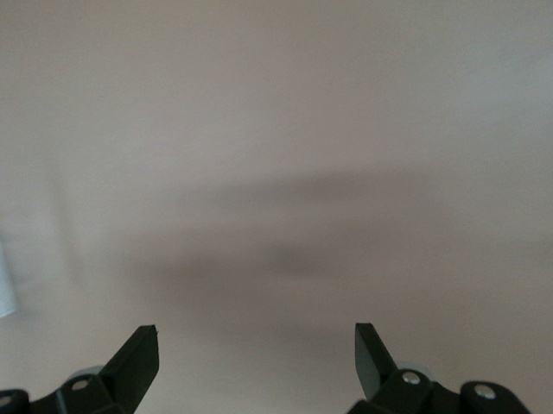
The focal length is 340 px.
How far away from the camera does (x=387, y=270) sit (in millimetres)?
360

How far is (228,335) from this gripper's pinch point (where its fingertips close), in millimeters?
314

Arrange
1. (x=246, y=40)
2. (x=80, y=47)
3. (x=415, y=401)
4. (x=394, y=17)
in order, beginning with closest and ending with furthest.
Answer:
(x=415, y=401) → (x=394, y=17) → (x=246, y=40) → (x=80, y=47)

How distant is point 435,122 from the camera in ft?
1.036

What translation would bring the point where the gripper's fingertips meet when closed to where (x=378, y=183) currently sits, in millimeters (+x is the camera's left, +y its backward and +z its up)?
(-114, -182, 86)

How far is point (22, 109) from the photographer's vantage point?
0.485 m

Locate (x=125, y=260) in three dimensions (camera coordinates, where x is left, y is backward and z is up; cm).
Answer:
(21.9, -47.6, -7.4)

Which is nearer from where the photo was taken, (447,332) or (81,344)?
(447,332)

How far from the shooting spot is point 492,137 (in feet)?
0.985

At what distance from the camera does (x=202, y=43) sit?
0.385 meters

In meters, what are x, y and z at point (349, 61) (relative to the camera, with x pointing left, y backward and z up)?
(-0.071, -0.335, 0.148)

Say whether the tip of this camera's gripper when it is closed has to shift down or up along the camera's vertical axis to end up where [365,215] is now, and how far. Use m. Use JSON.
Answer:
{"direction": "up", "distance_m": 0.052}

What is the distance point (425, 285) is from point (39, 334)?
0.632m

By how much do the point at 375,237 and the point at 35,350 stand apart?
0.627 m

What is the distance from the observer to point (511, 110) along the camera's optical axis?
11.47 inches

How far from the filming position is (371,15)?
1.046ft

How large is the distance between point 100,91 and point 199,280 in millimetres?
283

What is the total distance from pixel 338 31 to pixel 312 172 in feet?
0.474

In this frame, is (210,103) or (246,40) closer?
(246,40)

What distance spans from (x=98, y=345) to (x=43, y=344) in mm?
136

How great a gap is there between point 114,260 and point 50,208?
0.438ft

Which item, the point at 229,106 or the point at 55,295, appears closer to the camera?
the point at 229,106

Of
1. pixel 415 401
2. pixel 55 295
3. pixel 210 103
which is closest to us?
pixel 415 401

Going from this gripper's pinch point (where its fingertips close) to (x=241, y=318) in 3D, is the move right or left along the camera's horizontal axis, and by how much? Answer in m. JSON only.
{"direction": "left", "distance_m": 0.038}

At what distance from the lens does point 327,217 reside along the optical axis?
1.229 ft

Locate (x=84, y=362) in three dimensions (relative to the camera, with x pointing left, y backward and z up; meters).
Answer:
(0.323, -0.550, -0.257)

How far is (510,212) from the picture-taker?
0.307 metres
